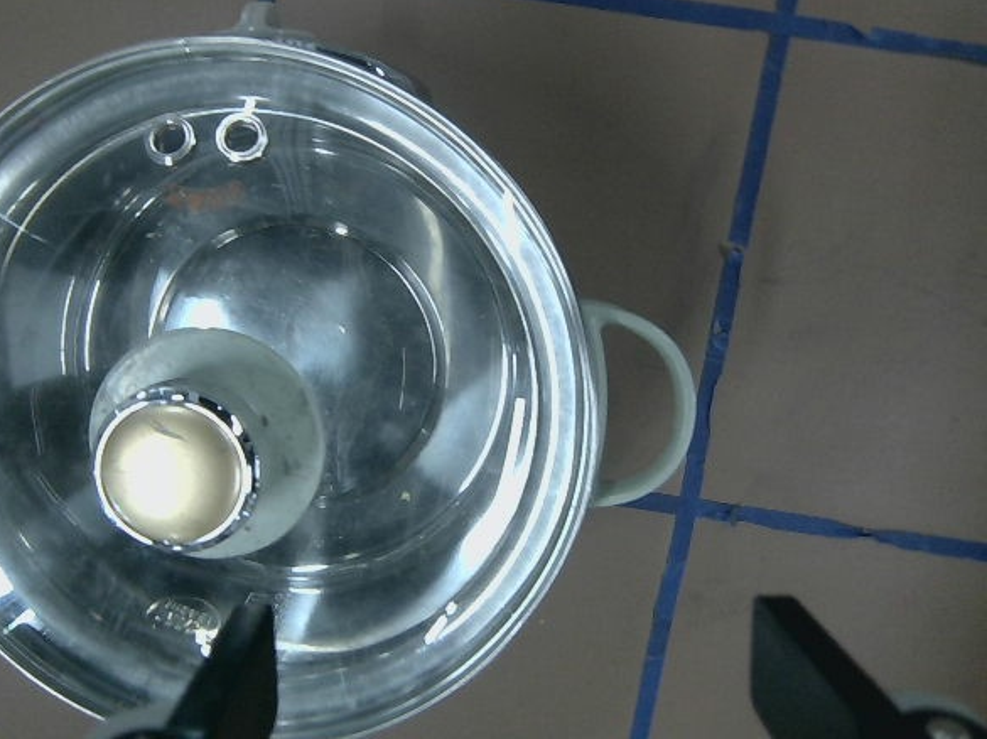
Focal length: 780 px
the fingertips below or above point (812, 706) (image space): above
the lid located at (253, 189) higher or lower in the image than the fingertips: higher
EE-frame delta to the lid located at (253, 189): 9.3 cm left; 9.8 cm up; 17.4 cm forward
